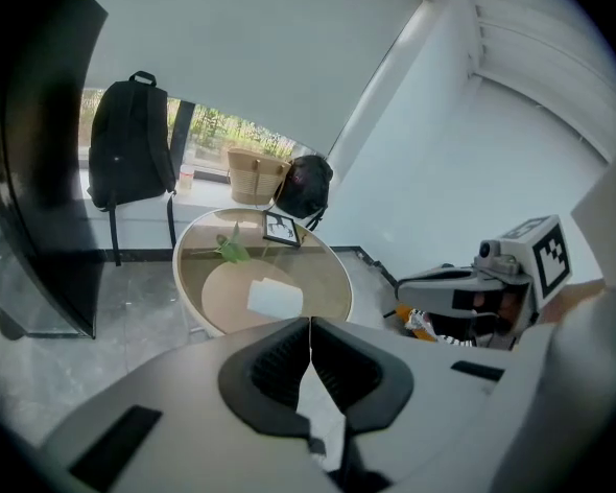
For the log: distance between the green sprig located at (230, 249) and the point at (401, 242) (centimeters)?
191.7cm
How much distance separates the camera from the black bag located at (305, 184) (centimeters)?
87.3cm
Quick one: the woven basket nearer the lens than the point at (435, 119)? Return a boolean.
true
